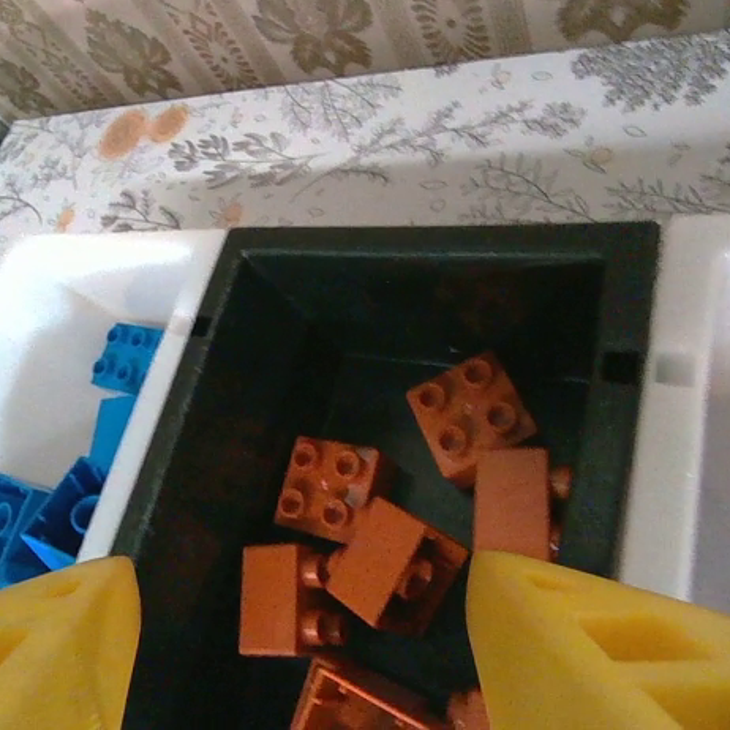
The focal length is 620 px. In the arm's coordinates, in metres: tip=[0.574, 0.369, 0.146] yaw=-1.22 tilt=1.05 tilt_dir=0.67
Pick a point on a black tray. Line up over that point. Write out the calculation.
Black tray: pixel (417, 240)
Spot straight below the gripper: (491, 641)
Gap right in the image ≈ 0.016 m (measured in the arm's xy plane; from this camera angle, the point appears left of the landing spot)
Gap up in the image ≈ 0.088 m
Image right, in the arm's axes = (cos(yaw), sin(yaw)) = (cos(-1.22), sin(-1.22)) = (0.344, -0.939)
Image up, in the arm's axes = (-sin(yaw), cos(yaw)) = (0.939, 0.344)
Move = gap right × image right + gap up × image up = 0.016 × (0.344, -0.939) + 0.088 × (0.939, 0.344) = (0.088, 0.015) m
Target = tip + move = (0.574, 0.369) + (0.088, 0.015) = (0.662, 0.384) m
Distance to move = √(0.088² + 0.015²) = 0.089 m
Lined up before moving (within 0.02 m)? 0.089 ≥ 0.02, so no
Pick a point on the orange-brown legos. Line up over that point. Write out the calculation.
Orange-brown legos: pixel (394, 556)
Spot straight below the gripper: (491, 641)
Gap right in the image ≈ -0.015 m
Gap up in the image ≈ 0.020 m
Image right, in the arm's axes = (cos(yaw), sin(yaw)) = (cos(-1.22), sin(-1.22)) = (0.344, -0.939)
Image up, in the arm's axes = (-sin(yaw), cos(yaw)) = (0.939, 0.344)
Move = gap right × image right + gap up × image up = -0.015 × (0.344, -0.939) + 0.020 × (0.939, 0.344) = (0.014, 0.021) m
Target = tip + move = (0.574, 0.369) + (0.014, 0.021) = (0.588, 0.390) m
Distance to move = √(0.014² + 0.021²) = 0.025 m
Lined up before moving (within 0.02 m)? 0.025 ≥ 0.02, so no
